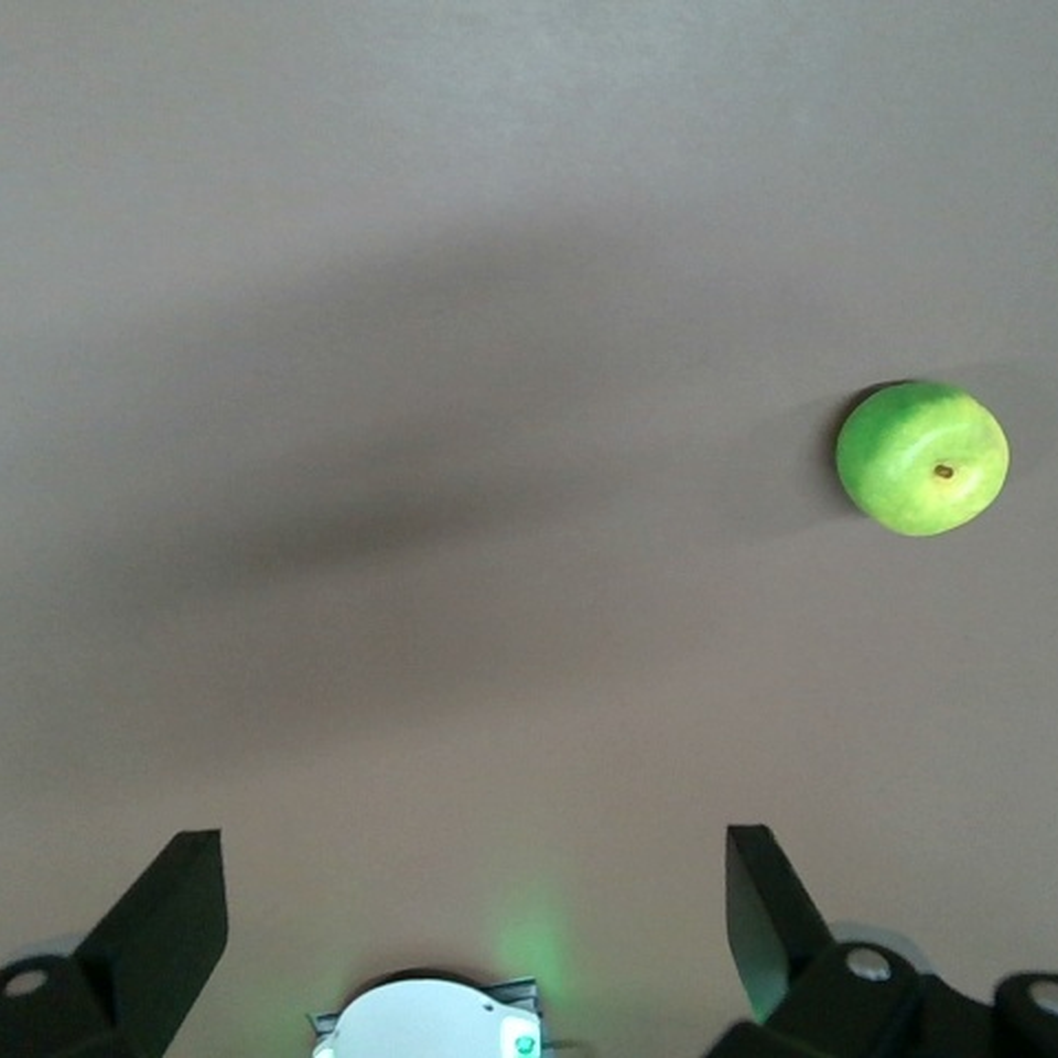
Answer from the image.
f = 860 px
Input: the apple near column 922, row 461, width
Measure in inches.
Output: Probably around 3.3 inches.
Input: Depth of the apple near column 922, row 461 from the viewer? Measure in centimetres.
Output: It's 43.1 centimetres away.
